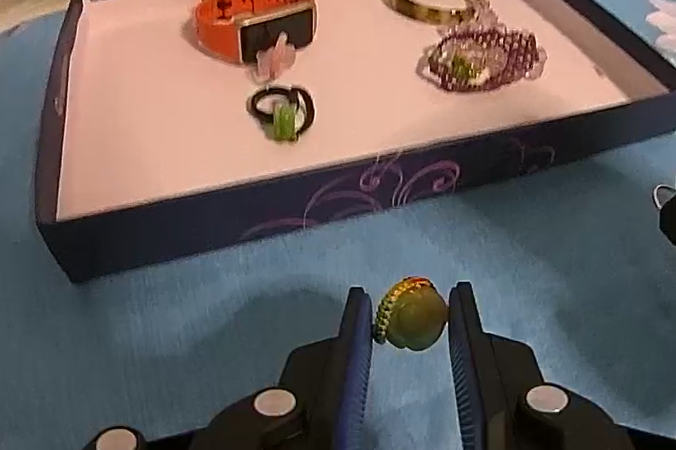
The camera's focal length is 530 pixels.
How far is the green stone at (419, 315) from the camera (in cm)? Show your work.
True span: about 1.6 cm
Endpoints: (408, 349), (429, 286)
Apparent span = sqrt((429 - 408)^2 + (349 - 286)^2) = 66 px
Depth = focal length * true span / apparent span = 530 * 1.6 / 66 = 12.8 cm
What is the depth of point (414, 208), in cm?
19.9
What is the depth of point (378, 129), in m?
0.229
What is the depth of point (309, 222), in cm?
18.2
